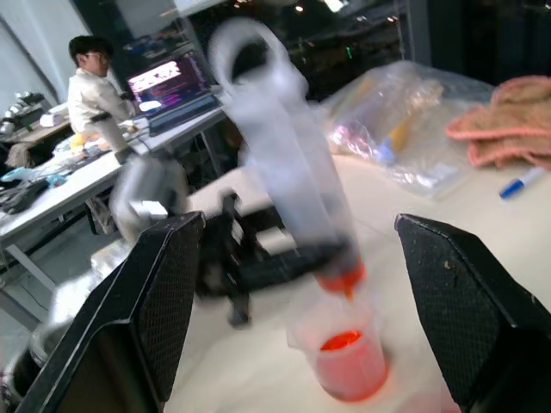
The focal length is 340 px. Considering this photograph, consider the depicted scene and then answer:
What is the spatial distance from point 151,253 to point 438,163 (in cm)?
55.2

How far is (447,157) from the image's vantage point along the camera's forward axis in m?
0.543

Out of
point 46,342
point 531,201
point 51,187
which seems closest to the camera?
point 46,342

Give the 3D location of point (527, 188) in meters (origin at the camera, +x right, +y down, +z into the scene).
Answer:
(0.327, -0.021, 0.447)

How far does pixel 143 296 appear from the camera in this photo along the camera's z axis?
62 millimetres

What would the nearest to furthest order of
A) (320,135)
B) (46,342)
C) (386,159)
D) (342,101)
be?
(320,135)
(46,342)
(386,159)
(342,101)

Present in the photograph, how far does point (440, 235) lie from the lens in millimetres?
79

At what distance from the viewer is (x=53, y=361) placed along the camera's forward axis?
0.054 metres

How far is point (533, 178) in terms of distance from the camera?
0.451 m

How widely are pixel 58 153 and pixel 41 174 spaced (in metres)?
0.180

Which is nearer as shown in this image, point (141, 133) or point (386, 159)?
point (386, 159)

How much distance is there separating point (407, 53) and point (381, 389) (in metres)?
1.017

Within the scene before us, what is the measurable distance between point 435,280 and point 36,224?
4.614 ft

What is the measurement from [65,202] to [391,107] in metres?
1.132

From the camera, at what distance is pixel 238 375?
1.195 ft

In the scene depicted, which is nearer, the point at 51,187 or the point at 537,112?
the point at 537,112

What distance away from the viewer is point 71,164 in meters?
1.492

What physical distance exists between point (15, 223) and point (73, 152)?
463 mm

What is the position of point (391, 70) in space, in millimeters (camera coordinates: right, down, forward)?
(251, -292, 750)

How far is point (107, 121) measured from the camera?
1.338m

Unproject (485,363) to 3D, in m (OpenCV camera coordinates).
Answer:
(0.039, 0.030, 0.064)

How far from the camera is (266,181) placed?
0.194m

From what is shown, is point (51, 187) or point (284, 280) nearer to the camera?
point (284, 280)
